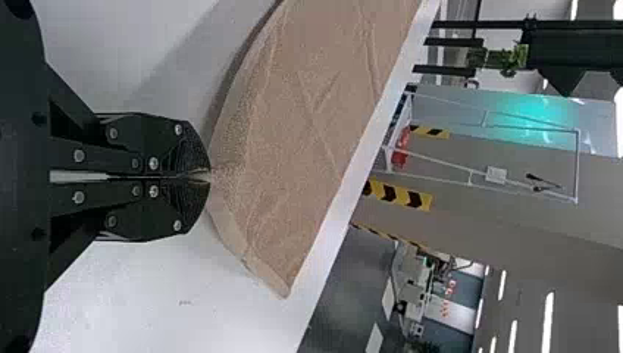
Is it the case that pixel (481, 275) is closer to the camera than pixel (607, 93)? (yes/no) Answer: No
20 centimeters — is the towel at (309, 111) closer than that to the camera? (yes/no) Answer: No
hey which is further back, pixel (564, 190) or pixel (275, 240) Answer: pixel (564, 190)
Estimate how far pixel (564, 190) lies from the towel at (309, 111) in the physical scene. Give it in centimetres. Leave out the unit. Answer: 229
Compute the depth of pixel (348, 75) in camera coordinates. Give it in centimetres. Leave out the unit. Answer: 47
Could you estimate how far pixel (232, 216) is from the camera (centimetres)? Leave out the unit. Answer: 30
Please give distance of pixel (435, 211) from pixel (275, 240). Give it in centimetres. Leave out the unit. Answer: 206
